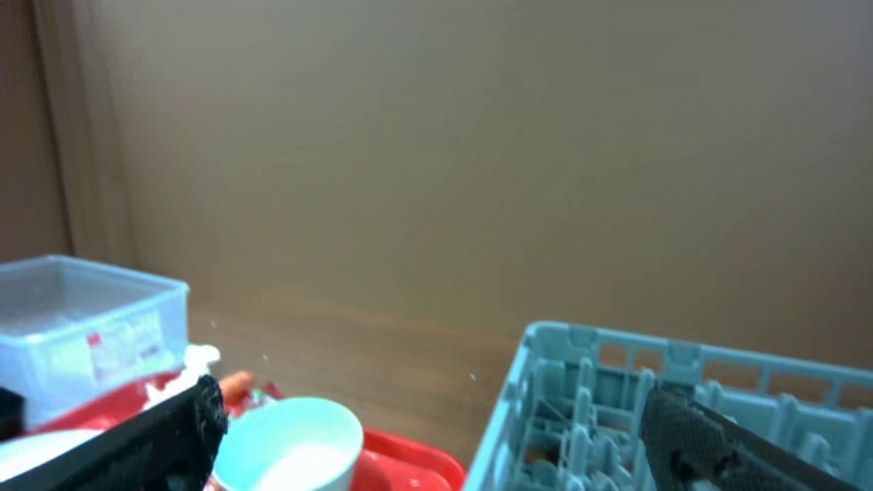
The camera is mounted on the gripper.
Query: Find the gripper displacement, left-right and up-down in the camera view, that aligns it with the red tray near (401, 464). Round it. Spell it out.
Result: left three centimetres, then down twenty-eight centimetres
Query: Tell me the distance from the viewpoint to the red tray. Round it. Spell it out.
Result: forty centimetres
